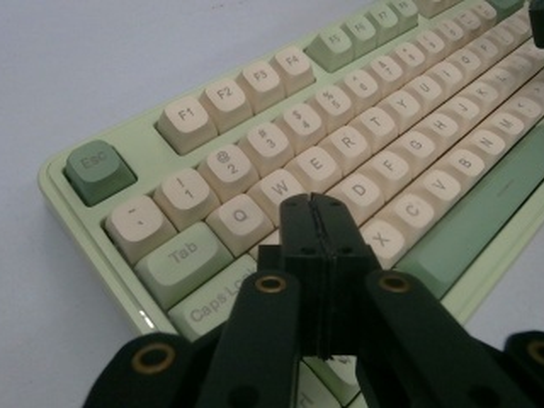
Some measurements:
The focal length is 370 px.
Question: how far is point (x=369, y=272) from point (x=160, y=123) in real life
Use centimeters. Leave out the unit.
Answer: 10.2

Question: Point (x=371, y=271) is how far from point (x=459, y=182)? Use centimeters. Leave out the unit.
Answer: 9.2

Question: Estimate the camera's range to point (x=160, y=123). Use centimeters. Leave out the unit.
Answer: 14.1

